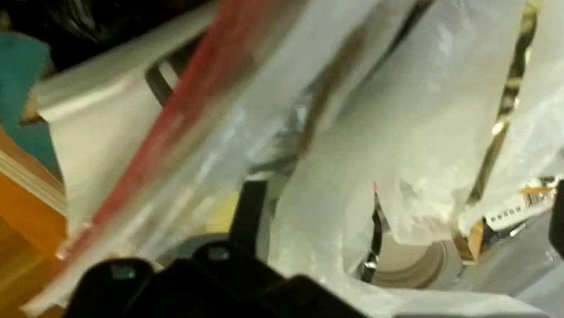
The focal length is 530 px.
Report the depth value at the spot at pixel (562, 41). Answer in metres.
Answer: Roughly 0.230 metres from the viewpoint.
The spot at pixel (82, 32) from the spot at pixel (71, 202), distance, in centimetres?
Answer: 8.1 centimetres or so.
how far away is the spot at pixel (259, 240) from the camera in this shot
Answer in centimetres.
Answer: 13.1 centimetres from the camera.
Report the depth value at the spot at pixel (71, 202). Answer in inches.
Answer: I'd say 10.0 inches.
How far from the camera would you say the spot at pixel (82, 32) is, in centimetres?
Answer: I'd say 26.0 centimetres.
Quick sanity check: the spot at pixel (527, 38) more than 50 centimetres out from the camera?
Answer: No
